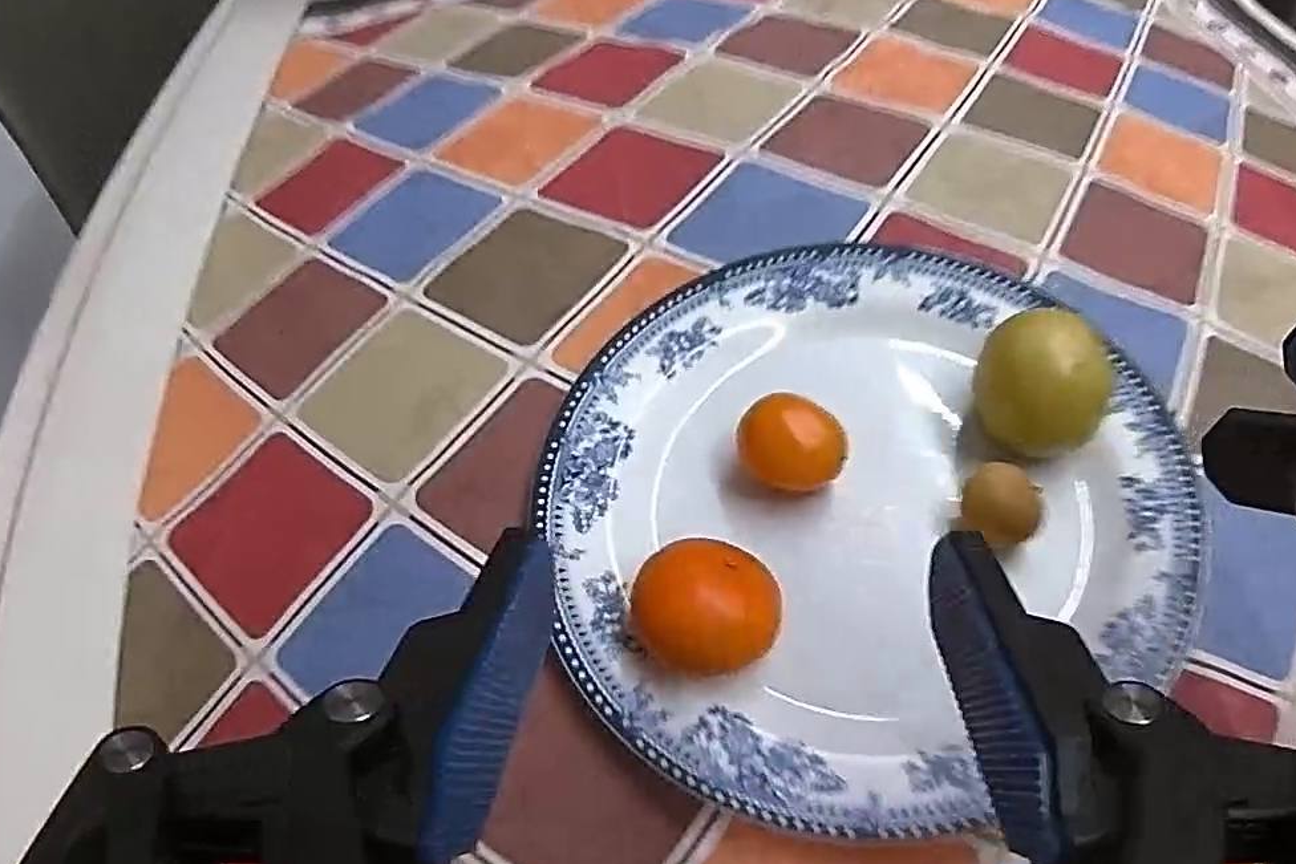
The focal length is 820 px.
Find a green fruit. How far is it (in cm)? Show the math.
Location: (1041, 380)
Edge pixels: (1041, 308), (1041, 455)
Size in the image = 455 − 308 = 147 px
Real size ≈ 4.7 cm
Distance = focal length × real size / size in the image = 820 × 4.7 / 147 = 26.2 cm
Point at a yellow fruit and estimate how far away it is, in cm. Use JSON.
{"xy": [1004, 506], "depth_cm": 23.2}
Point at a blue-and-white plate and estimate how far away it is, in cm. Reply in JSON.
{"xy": [842, 734], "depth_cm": 20.3}
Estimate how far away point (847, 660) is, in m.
0.221
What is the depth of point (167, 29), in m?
0.649
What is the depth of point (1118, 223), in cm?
35.0
